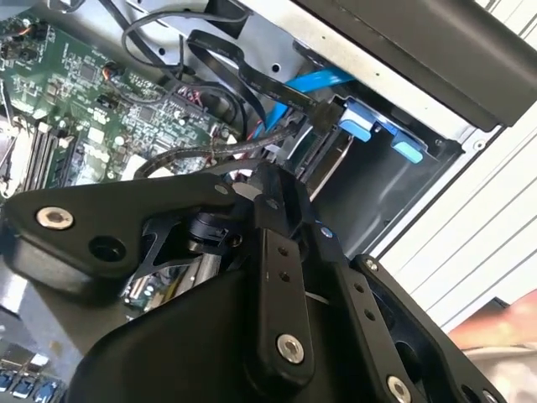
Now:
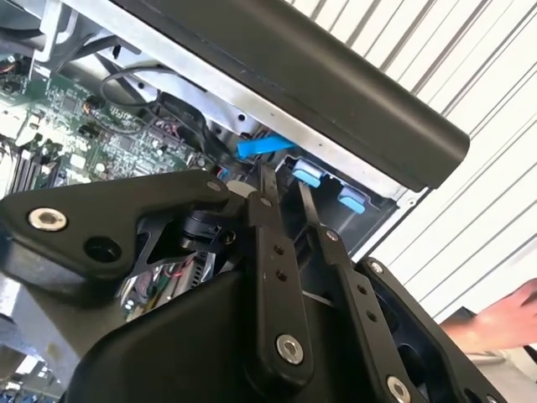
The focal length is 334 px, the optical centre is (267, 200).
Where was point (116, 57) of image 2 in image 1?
[138, 2]
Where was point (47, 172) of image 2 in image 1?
[65, 146]
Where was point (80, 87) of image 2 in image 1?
[99, 54]
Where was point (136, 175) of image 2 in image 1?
[156, 150]
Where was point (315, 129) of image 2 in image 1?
[371, 55]
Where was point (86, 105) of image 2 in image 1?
[104, 71]
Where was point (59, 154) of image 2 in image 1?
[76, 128]
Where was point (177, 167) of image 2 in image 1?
[199, 140]
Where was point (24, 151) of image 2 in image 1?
[41, 124]
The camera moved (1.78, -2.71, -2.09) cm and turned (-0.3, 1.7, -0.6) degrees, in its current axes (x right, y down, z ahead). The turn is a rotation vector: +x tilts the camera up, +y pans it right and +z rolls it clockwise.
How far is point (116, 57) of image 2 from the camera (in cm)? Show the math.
In image 1: (138, 2)
Lens distortion: small
Without the rotation = (138, 2) rotated by (0.3, -1.7, 0.6) degrees = (128, -4)
Parallax in y = -4 - 57 = -61 px
Pixels from centre = -4 - 200 = -204 px
Depth = (focal length * move down - pixels from centre * move ahead) / parallax = (334 * (-2.71) - (-204) * (-2.09)) / (-61) = (-905.14 - 426.36) / (-61) = -1331.5 / (-61) = 21.8 cm
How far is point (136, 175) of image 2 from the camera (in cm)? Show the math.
In image 1: (156, 150)
Lens distortion: small
Without the rotation = (156, 150) rotated by (0.3, -1.7, 0.6) degrees = (145, 146)
Parallax in y = 146 - 175 = -29 px
Pixels from centre = 146 - 200 = -54 px
Depth = (focal length * move down - pixels from centre * move ahead) / parallax = (334 * (-2.71) - (-54) * (-2.09)) / (-29) = (-905.14 - 112.86) / (-29) = -1018 / (-29) = 35.1 cm
